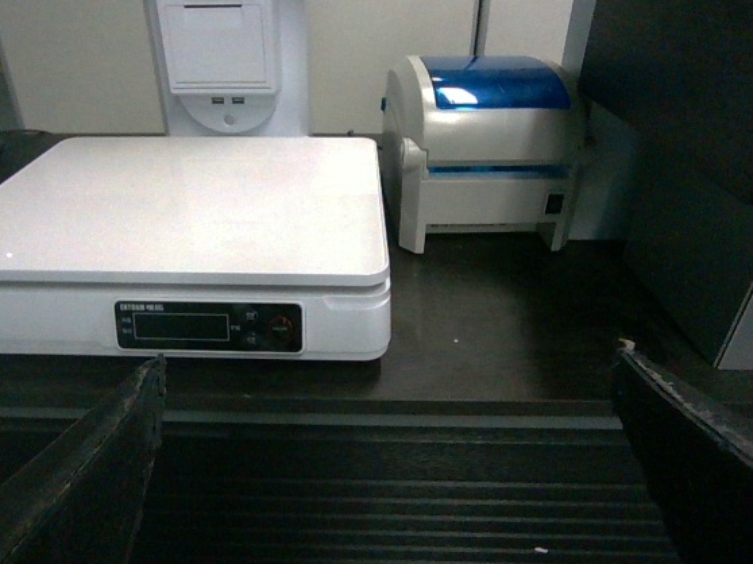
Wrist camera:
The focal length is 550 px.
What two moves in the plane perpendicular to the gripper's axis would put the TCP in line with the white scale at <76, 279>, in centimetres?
Left by 18.6 centimetres, down by 13.2 centimetres.
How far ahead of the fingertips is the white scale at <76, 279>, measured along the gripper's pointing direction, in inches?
9.2 inches.
